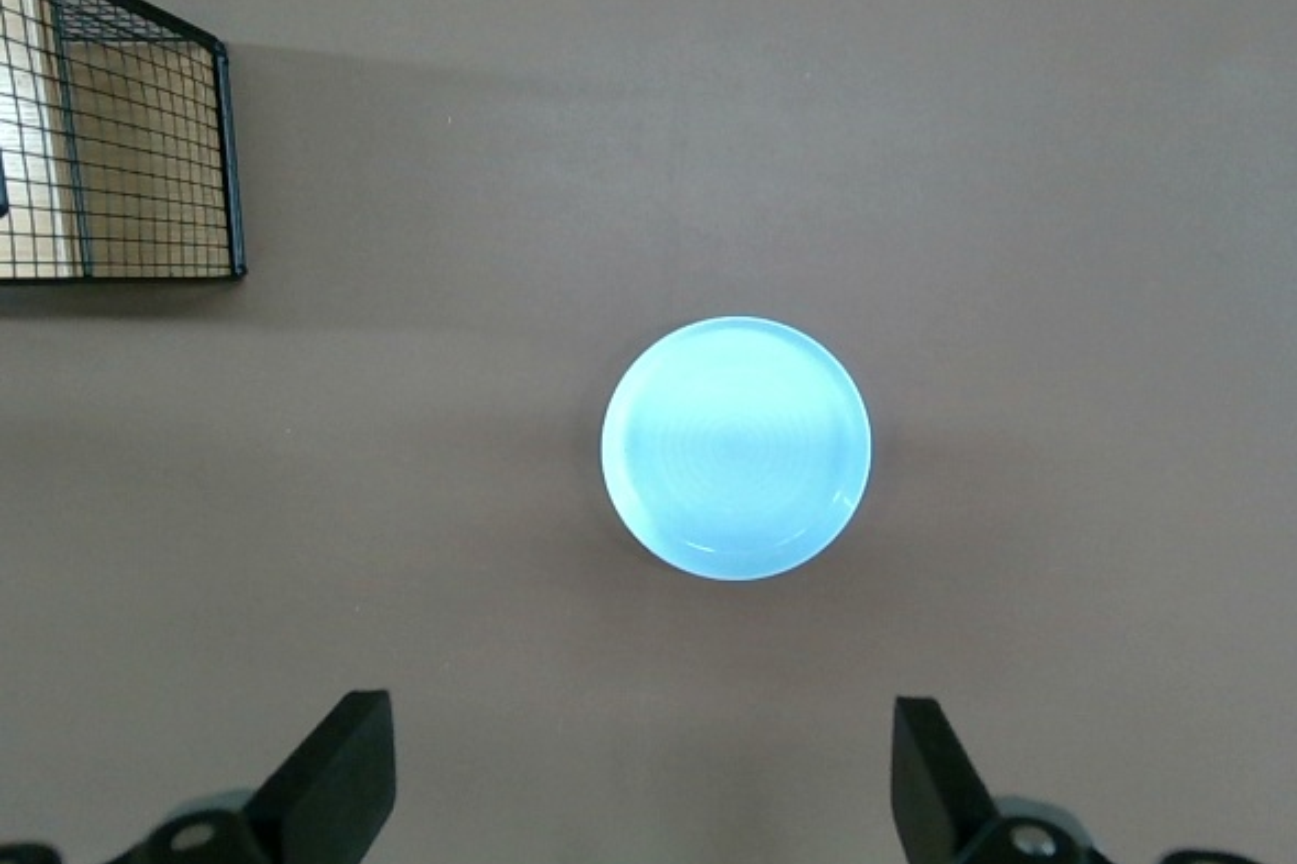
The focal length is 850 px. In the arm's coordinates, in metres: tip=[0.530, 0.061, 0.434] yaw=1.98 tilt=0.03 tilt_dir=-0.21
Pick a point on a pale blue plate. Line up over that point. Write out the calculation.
Pale blue plate: at (735, 436)
Going straight down, the gripper lands at: (697, 407)
Error right in the image ≈ 0.026 m
Error up in the image ≈ -0.021 m
Image right, in the arm's axes = (cos(yaw), sin(yaw)) = (cos(1.98), sin(1.98)) = (-0.398, 0.917)
Image up, in the arm's axes = (-sin(yaw), cos(yaw)) = (-0.917, -0.398)
Move = error right × image right + error up × image up = 0.026 × (-0.398, 0.917) + (-0.021) × (-0.917, -0.398) = (0.009, 0.032) m
Target = tip + move = (0.530, 0.061) + (0.009, 0.032) = (0.539, 0.093) m
Distance to move = √(0.009² + 0.032²) = 0.033 m
Lined up before the move (within 0.02 m)? 0.033 ≥ 0.02, so no
